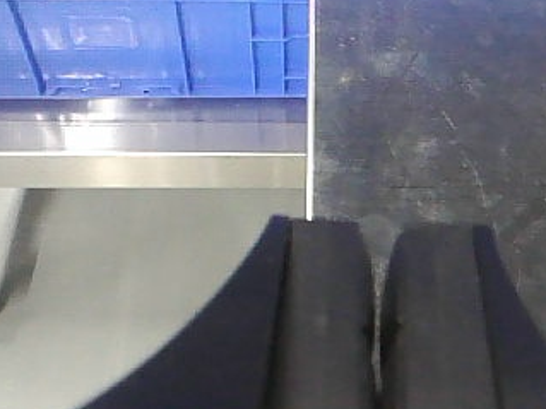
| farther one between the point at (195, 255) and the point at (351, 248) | point at (195, 255) |
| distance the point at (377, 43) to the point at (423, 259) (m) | 0.246 |
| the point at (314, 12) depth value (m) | 0.352 |
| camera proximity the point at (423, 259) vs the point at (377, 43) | point at (423, 259) |
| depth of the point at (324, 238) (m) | 0.115 |
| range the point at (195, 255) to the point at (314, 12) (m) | 0.885 |
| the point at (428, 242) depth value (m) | 0.110 |
